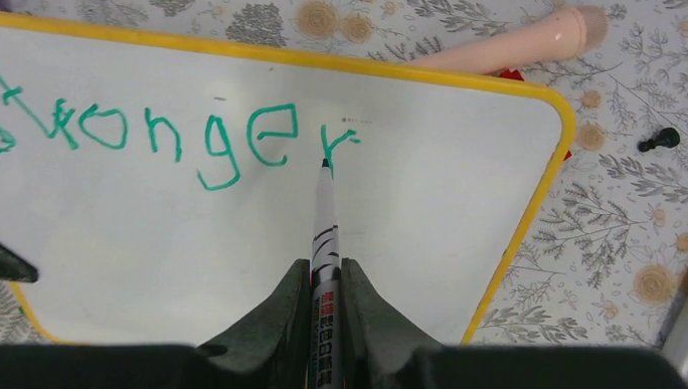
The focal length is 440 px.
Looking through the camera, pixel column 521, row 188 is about 23.8 centimeters away.
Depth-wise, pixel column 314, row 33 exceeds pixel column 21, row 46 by 22.7 centimeters.
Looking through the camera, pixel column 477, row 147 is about 22.6 centimeters away.
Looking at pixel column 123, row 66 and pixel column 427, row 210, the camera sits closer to pixel column 123, row 66.
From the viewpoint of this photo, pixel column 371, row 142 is 22.8 centimeters away.
